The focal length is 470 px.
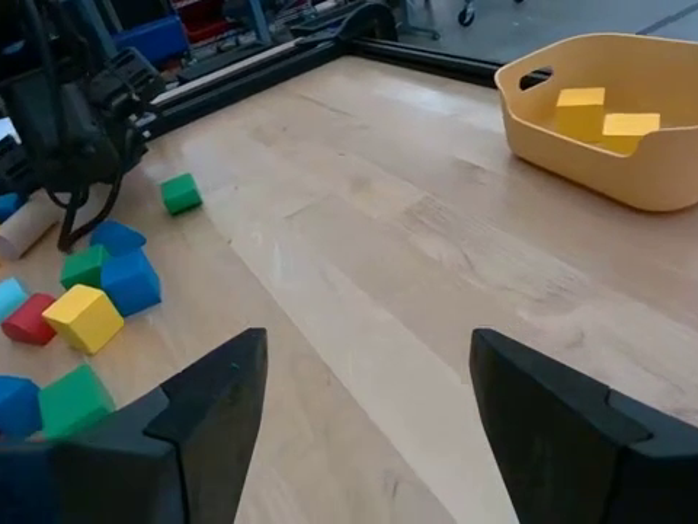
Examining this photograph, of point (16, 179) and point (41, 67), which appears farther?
point (16, 179)

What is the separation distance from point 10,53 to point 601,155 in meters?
0.392

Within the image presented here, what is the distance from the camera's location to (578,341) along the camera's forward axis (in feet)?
0.752

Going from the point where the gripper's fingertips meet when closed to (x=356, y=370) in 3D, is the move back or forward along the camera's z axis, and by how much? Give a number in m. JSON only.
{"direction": "forward", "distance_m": 0.132}

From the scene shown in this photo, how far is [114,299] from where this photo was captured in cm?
30.4

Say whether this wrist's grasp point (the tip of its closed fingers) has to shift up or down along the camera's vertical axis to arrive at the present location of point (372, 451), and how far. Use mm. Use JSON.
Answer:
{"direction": "down", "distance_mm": 63}

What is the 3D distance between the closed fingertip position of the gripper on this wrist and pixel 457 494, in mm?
111

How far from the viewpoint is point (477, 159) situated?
37.6 cm

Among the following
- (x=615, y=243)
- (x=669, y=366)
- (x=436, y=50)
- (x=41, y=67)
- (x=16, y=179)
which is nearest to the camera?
(x=669, y=366)

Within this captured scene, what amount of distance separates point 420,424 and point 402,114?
342mm

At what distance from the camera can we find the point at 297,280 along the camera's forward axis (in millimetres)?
308

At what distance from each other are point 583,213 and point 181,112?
487 millimetres

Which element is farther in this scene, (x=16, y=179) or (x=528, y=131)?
(x=16, y=179)

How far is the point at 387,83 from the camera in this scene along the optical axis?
54.7 cm

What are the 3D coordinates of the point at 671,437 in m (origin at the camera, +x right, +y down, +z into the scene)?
(0.041, 0.023, 0.063)

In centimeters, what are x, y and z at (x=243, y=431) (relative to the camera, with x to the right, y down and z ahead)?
(-1.9, 3.1, 8.6)

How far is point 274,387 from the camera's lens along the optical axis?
0.244 meters

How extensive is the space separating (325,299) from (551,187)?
0.173 metres

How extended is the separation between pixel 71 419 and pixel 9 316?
12.9cm

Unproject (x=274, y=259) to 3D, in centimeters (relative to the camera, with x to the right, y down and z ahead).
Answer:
(-5.3, -0.2, 33.1)

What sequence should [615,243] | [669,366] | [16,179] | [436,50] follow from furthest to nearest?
1. [436,50]
2. [16,179]
3. [615,243]
4. [669,366]

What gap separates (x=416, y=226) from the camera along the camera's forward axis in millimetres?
326

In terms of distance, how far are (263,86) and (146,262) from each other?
39.5cm

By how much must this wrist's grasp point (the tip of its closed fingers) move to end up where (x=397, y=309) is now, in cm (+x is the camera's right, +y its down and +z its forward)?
(2.3, 0.8, 16.0)

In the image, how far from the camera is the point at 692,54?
30.8cm

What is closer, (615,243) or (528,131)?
(615,243)

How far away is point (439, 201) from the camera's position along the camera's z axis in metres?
0.343
